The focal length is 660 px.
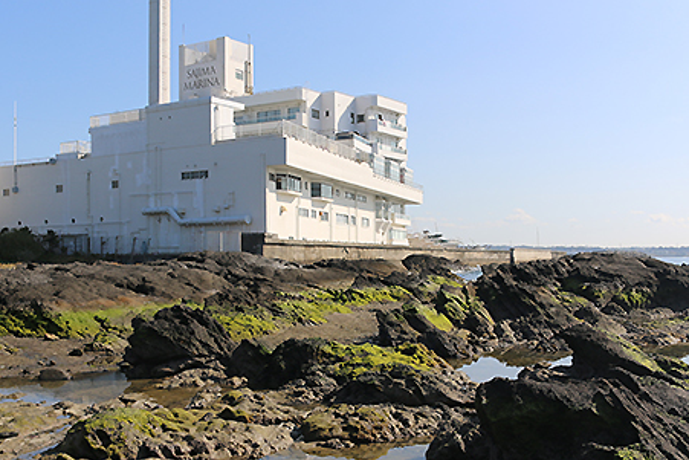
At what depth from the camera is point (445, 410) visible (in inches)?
468

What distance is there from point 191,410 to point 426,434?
4.10 meters

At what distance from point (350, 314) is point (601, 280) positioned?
680 inches

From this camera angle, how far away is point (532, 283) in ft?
106

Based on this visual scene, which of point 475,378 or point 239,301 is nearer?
point 475,378

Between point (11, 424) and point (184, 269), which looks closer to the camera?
point (11, 424)

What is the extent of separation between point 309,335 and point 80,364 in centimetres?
666

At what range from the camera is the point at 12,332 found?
1940 cm

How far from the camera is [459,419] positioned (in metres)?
11.0

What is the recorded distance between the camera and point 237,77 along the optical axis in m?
73.3

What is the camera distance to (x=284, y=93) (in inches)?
2776

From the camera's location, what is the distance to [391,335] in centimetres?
1825

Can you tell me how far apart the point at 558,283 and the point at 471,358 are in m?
17.6

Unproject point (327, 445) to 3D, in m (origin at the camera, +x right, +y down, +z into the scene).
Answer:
(-0.26, 3.38, 10.21)

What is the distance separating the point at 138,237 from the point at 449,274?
1045 inches

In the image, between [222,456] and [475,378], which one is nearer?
[222,456]

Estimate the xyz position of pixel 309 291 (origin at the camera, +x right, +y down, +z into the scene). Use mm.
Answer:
(-1453, 2552, 27435)

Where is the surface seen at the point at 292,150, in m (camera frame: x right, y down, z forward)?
(-3.93, -6.00, 50.84)

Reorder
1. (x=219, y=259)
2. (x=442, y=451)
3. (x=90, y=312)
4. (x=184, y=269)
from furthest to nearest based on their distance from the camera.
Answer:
1. (x=219, y=259)
2. (x=184, y=269)
3. (x=90, y=312)
4. (x=442, y=451)

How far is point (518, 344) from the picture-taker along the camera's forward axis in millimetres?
23349

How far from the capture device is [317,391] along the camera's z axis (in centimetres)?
1349

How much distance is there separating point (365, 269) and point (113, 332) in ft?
78.7

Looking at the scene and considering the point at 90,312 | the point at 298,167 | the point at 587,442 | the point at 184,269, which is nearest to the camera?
the point at 587,442
